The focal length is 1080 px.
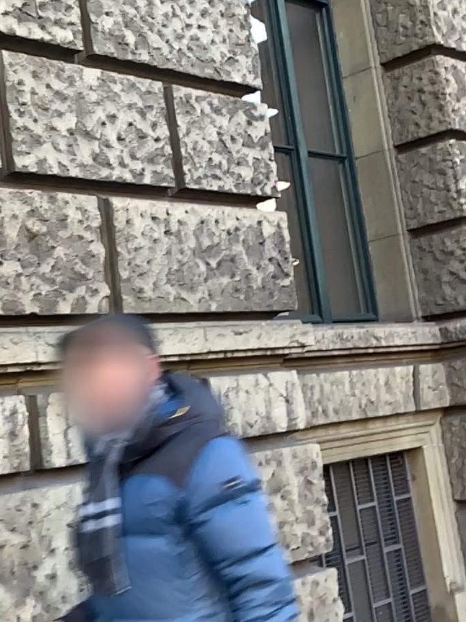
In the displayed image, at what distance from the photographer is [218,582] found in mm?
2309

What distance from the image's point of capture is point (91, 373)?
2.42m

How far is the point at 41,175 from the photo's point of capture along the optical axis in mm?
3759

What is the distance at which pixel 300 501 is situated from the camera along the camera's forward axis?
15.0ft

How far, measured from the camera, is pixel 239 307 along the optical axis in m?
4.53

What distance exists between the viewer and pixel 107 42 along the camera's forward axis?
163 inches

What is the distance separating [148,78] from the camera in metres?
4.30

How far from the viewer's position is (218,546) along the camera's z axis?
7.50ft

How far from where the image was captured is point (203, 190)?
14.6 feet
